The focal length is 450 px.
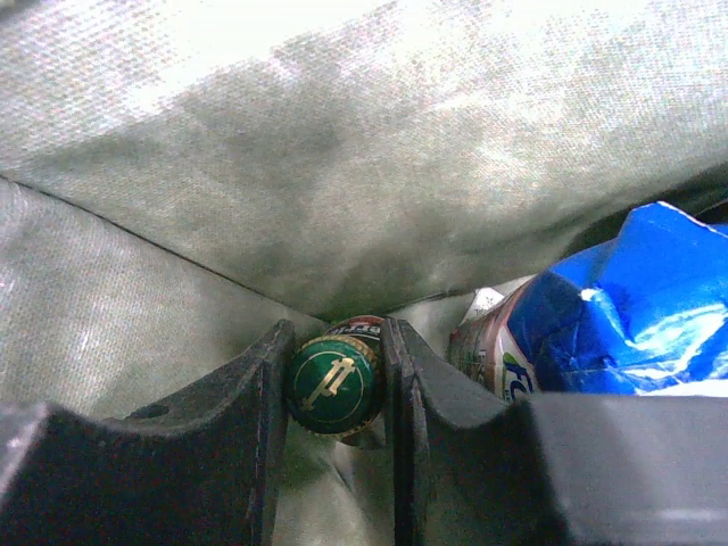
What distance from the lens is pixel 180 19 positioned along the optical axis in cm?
6.8

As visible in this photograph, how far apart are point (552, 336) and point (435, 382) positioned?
0.03 metres

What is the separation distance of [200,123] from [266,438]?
0.222 ft

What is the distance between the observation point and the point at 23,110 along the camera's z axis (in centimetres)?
7.2

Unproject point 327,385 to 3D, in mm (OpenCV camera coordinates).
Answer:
(-10, 28, 118)

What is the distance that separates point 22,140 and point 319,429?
9.0 centimetres

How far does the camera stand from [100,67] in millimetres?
71

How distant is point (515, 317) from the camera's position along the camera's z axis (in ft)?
0.37

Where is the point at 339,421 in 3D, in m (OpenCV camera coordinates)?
(-0.007, 0.038, 0.117)

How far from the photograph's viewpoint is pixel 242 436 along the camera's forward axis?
0.08 metres

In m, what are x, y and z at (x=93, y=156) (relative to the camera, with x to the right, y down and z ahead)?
(-0.052, -0.023, 0.086)

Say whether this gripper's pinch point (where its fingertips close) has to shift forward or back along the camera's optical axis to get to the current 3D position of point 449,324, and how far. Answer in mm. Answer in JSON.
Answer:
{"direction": "forward", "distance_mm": 141}

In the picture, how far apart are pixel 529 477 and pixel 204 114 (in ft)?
0.26

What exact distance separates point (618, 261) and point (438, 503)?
0.06m

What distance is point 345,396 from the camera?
0.12 metres

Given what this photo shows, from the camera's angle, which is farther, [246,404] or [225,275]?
[225,275]

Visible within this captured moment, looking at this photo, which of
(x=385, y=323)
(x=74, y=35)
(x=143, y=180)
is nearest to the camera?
(x=74, y=35)

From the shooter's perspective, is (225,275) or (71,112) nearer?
(71,112)

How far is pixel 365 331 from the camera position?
155 millimetres

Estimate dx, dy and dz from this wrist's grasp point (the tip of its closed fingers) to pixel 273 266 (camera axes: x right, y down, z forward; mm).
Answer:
(-24, -20, 10)

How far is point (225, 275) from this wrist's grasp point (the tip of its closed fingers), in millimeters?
44

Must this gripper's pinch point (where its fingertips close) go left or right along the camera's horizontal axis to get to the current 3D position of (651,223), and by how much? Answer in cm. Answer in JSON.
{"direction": "right", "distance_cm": 6.8}

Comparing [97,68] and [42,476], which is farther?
[97,68]

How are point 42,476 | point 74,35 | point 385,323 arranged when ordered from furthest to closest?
point 385,323 → point 74,35 → point 42,476

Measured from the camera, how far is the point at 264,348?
11.1 cm

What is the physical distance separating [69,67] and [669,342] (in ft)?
0.34

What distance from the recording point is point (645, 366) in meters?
0.07
